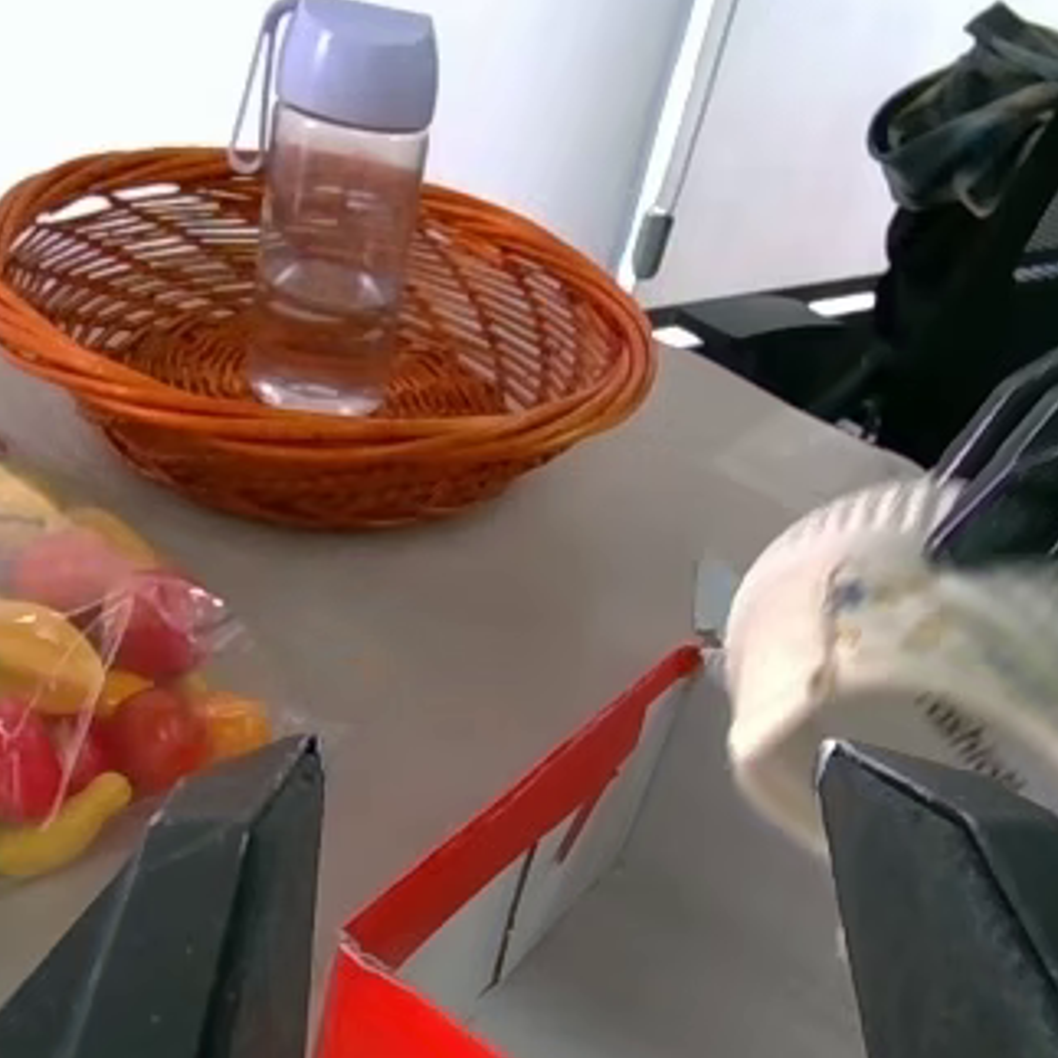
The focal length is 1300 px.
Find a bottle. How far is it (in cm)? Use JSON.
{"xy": [329, 162], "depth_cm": 47.9}
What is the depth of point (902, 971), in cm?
8.7
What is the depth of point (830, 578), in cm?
20.7
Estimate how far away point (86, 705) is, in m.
0.329
